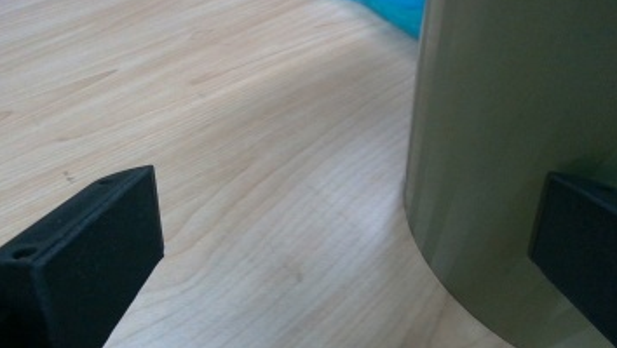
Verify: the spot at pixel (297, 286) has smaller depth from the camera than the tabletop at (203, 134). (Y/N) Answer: Y
